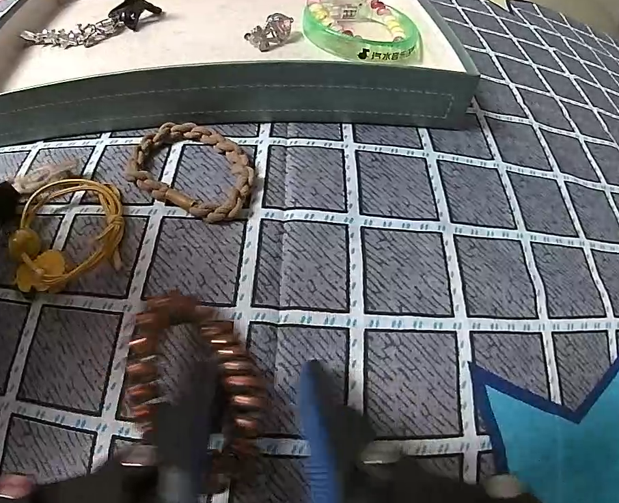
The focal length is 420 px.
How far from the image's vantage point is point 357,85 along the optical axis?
0.586 feet

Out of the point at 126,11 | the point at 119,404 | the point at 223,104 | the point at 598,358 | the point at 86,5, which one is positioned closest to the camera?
the point at 119,404

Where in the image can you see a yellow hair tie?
(70, 234)

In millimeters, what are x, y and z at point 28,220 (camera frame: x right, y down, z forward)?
(-118, -15, 149)

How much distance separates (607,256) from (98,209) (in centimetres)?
23.7

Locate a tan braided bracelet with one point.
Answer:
(193,179)

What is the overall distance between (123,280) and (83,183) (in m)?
0.05

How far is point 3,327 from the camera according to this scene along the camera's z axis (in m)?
0.12

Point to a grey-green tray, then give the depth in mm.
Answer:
(198,104), 179 mm

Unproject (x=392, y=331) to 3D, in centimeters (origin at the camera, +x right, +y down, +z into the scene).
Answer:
(2.9, 2.7, 14.0)

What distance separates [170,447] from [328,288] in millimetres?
88

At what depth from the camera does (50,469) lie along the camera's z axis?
101mm

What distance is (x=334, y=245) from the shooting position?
15.7 cm

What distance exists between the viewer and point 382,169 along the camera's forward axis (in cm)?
18.2

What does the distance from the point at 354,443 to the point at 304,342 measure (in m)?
0.06

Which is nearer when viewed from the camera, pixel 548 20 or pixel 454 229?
pixel 454 229

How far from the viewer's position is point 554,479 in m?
0.11

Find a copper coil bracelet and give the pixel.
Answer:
(193, 372)

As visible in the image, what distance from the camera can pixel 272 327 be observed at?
137mm

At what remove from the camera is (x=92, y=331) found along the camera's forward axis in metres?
0.13
